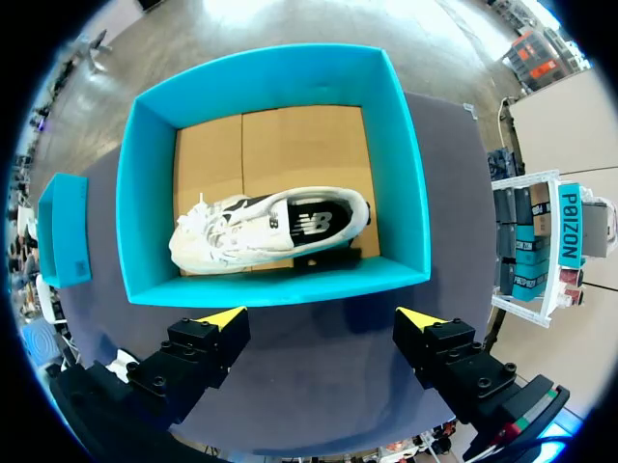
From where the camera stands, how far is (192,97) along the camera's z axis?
210mm

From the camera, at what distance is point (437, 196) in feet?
1.099

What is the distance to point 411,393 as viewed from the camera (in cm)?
35.4

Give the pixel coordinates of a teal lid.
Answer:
(63, 232)

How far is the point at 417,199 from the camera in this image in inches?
7.54

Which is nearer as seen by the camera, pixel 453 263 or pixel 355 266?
pixel 355 266

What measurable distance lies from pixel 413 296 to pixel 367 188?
213 millimetres

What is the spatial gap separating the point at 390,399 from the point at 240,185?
0.559m

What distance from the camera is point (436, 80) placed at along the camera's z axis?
3.632 feet

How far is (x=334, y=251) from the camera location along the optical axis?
0.320 meters

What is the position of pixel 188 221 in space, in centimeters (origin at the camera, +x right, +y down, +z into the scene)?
(-17.4, -2.1, 22.3)

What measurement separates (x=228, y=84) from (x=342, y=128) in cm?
20.1

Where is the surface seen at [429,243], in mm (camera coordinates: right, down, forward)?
(109, 7, 189)

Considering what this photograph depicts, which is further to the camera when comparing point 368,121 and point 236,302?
point 368,121

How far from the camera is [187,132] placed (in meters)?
0.285

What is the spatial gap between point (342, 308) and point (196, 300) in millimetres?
231

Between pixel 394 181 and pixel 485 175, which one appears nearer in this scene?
pixel 394 181

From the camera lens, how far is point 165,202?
27.0 centimetres
